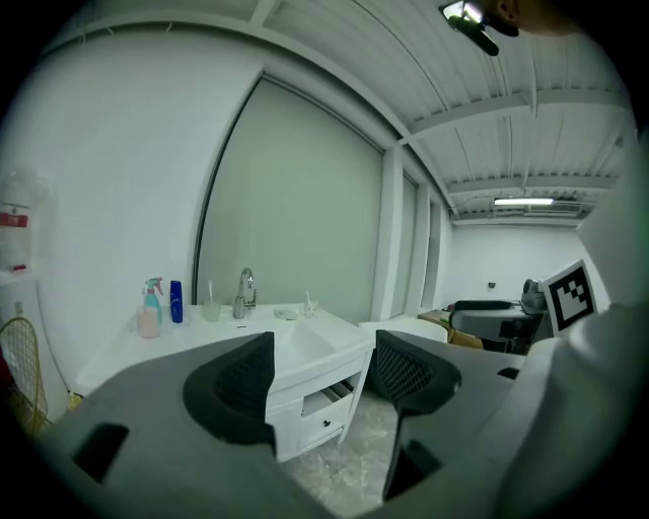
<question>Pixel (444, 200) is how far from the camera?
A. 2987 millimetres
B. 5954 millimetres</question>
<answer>A</answer>
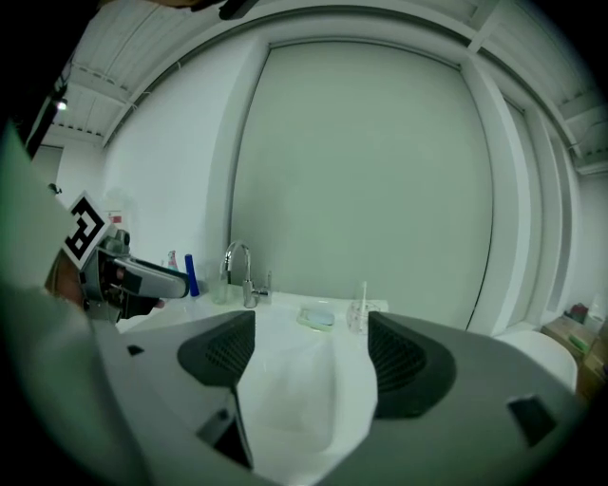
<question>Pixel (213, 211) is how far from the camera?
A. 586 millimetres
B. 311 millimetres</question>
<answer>A</answer>
